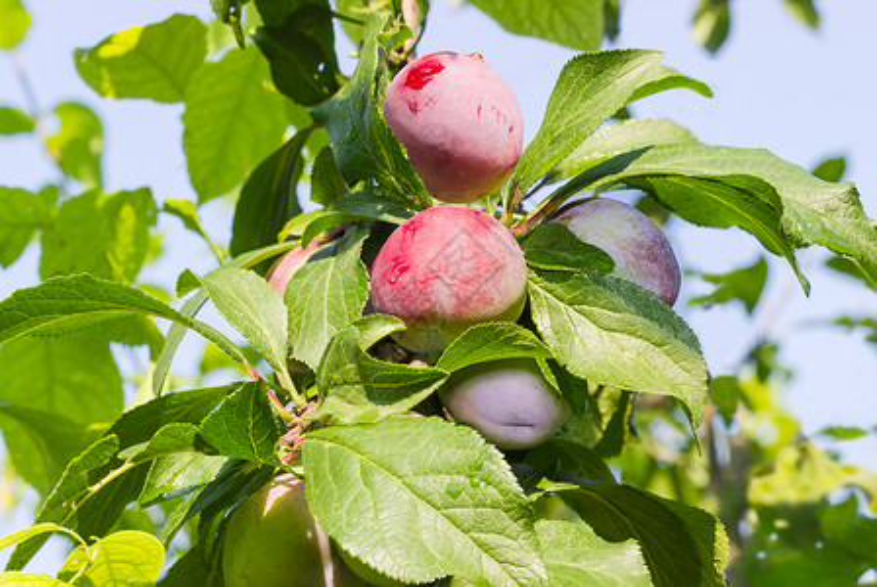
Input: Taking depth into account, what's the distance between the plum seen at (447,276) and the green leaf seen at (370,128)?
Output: 5.6 cm
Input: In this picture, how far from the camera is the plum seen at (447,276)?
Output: 37.4 cm
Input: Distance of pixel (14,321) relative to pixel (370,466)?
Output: 10.7 cm
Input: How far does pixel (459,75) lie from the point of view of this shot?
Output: 40.2 cm
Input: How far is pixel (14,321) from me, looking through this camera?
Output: 37.5 cm
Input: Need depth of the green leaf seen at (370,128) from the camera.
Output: 40.4 cm
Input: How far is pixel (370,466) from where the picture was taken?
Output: 34.2 cm
